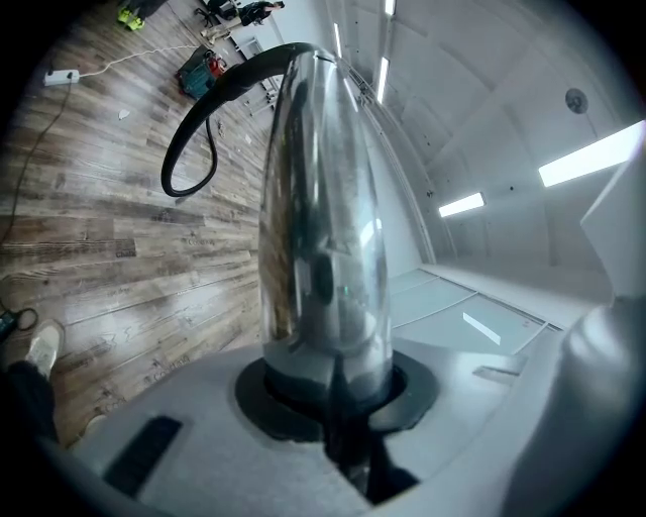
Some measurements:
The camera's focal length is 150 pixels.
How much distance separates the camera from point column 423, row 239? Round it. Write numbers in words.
Three hundred sixty-one centimetres.
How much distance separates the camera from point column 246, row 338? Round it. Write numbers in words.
Ninety-four centimetres.
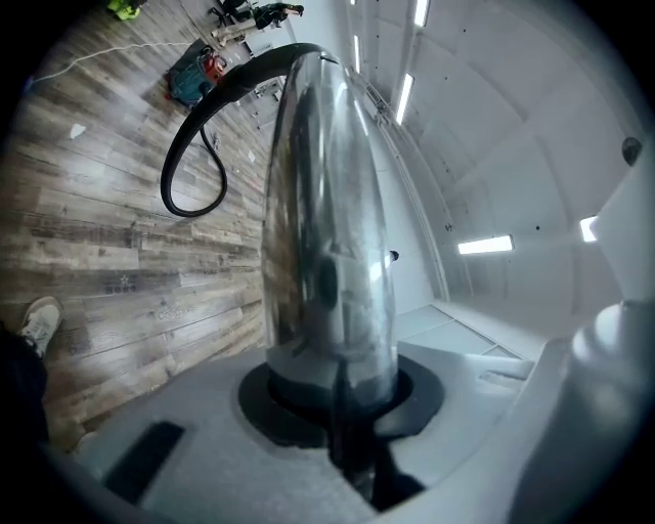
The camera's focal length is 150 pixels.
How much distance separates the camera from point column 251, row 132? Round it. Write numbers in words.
One hundred eighty-eight centimetres.
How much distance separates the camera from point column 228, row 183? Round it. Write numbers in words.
One hundred twenty-three centimetres.
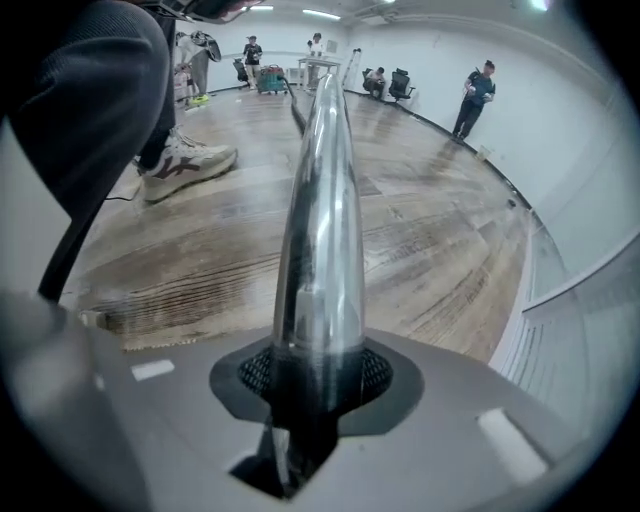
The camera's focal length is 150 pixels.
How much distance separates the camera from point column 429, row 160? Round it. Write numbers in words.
Sixty-eight centimetres.
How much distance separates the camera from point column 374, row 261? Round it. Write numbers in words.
Twenty-six centimetres.
